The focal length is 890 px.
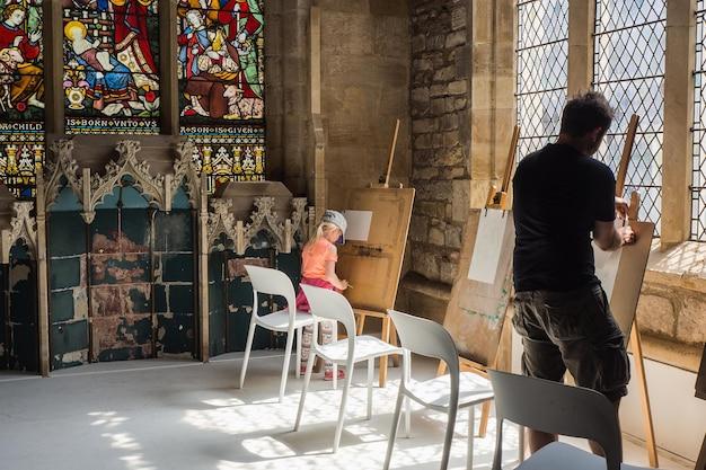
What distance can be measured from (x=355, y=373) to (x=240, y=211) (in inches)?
60.6

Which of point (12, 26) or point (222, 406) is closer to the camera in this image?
point (222, 406)

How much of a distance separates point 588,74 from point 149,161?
312cm

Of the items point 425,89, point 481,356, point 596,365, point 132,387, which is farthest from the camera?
point 425,89

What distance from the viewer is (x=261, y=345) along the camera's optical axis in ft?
22.8

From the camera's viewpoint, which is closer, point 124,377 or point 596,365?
point 596,365

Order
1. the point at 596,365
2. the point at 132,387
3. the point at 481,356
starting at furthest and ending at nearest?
the point at 132,387 > the point at 481,356 > the point at 596,365

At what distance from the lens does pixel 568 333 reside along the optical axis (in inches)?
131

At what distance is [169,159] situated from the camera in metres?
6.50

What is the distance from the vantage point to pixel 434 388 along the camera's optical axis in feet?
12.9

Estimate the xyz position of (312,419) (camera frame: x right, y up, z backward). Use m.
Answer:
(-0.23, -1.04, -5.00)

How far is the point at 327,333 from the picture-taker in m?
5.75

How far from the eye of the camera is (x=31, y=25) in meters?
6.65

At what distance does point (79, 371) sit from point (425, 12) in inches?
149

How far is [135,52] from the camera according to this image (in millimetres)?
6969

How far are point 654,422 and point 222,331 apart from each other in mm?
3425

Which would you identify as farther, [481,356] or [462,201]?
[462,201]

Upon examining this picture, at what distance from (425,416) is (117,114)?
11.6ft

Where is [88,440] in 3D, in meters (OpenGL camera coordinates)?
(-1.38, -1.07, -4.64)

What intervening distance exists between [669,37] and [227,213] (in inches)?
131

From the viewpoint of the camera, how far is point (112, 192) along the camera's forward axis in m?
6.32

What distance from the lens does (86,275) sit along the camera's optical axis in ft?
20.8

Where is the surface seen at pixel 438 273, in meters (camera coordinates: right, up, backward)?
(0.66, -0.30, -6.88)
